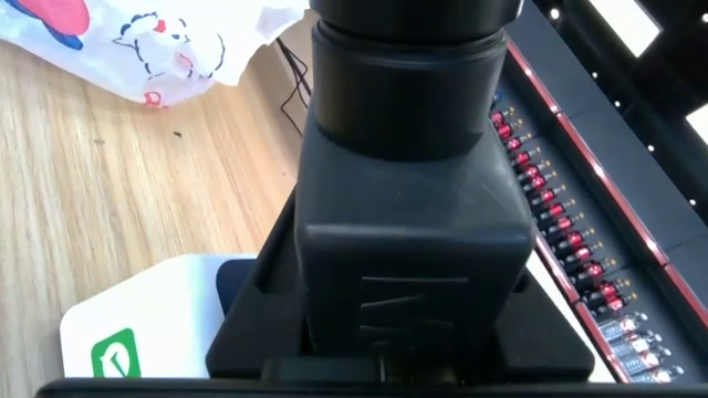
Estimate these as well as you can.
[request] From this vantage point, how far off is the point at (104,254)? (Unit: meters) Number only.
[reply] 0.163
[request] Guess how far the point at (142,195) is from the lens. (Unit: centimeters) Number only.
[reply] 20.0
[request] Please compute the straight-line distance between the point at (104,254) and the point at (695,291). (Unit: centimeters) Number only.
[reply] 206.6
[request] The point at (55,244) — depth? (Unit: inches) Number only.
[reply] 5.8
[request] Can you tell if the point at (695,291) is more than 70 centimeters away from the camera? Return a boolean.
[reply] true
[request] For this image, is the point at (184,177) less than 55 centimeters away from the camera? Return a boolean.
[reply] true
